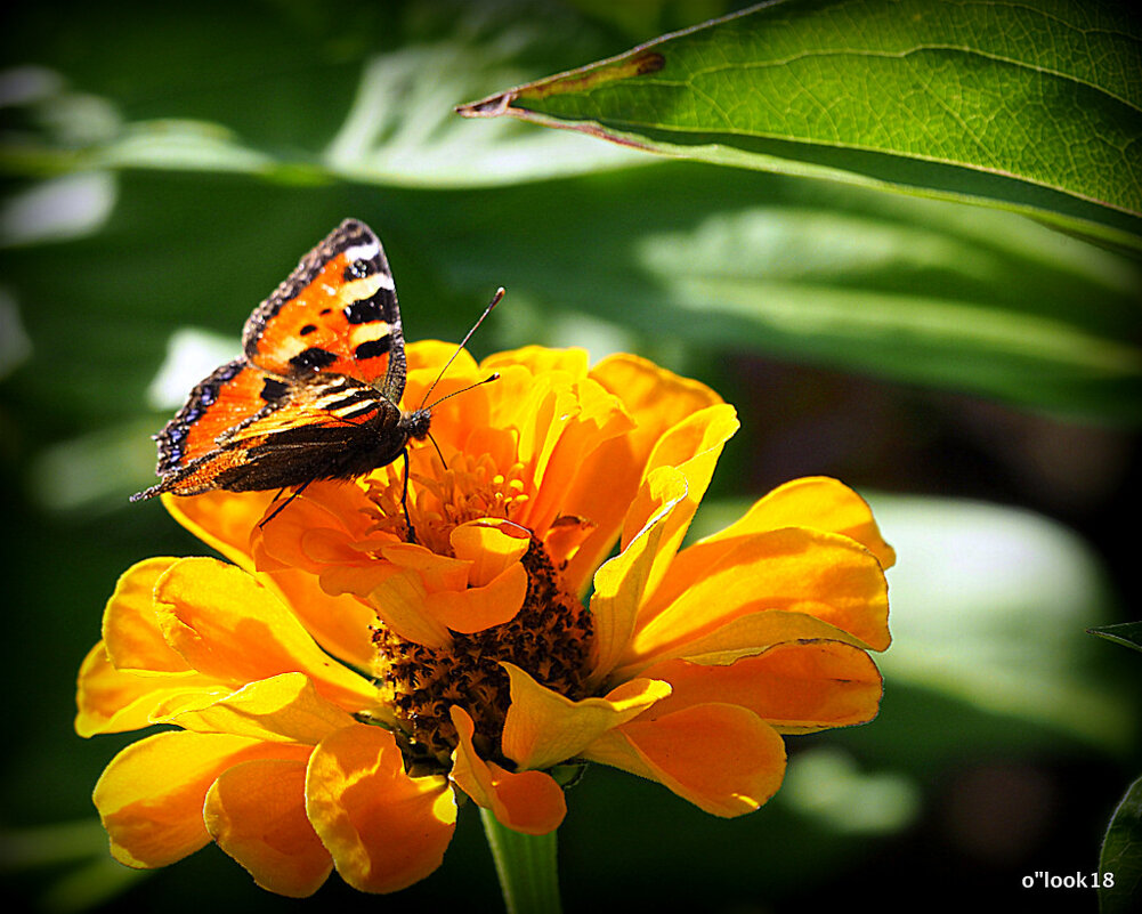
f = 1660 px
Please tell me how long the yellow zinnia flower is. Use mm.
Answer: Approx. 68 millimetres.
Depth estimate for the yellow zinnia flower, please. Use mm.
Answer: Approx. 145 millimetres.
